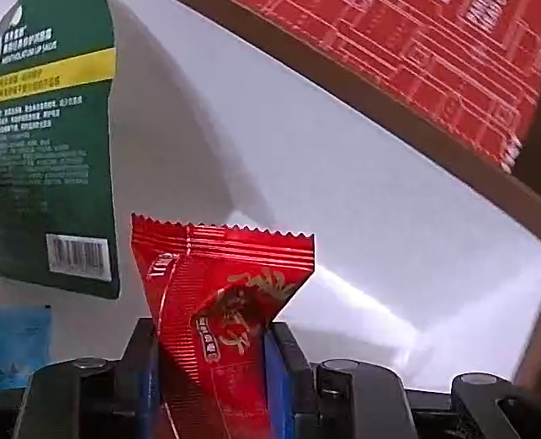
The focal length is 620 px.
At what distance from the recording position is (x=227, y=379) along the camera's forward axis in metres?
0.127

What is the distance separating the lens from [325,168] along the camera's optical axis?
0.693ft

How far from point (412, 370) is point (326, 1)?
0.676 ft

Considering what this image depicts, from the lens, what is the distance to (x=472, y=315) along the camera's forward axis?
22.0 cm

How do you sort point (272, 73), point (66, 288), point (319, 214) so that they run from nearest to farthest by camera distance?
1. point (272, 73)
2. point (66, 288)
3. point (319, 214)

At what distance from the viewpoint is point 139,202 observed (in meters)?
0.268

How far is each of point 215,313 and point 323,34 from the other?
234 millimetres

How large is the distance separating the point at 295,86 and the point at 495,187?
6.7 cm

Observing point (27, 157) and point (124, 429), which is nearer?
point (124, 429)

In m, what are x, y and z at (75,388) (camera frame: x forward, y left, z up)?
(0.090, 0.029, -0.026)

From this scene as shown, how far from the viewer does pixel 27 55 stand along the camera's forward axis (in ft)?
0.698

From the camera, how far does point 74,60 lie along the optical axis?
19.4 cm

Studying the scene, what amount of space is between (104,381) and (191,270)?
0.044m

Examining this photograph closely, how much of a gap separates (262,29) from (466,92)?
19.3 centimetres

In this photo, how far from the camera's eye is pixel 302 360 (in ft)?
0.366

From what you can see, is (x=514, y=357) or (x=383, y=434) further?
(x=514, y=357)

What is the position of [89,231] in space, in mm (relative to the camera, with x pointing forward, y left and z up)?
(198, 58, -4)

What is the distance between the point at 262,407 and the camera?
125 millimetres

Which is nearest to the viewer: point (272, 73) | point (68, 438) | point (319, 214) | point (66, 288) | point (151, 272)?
point (68, 438)

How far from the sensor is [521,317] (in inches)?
6.85

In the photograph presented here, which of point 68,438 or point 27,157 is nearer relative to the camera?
point 68,438

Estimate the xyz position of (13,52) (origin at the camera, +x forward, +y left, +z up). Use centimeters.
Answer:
(21.9, 9.7, 6.3)

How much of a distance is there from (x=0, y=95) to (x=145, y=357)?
15.5 centimetres
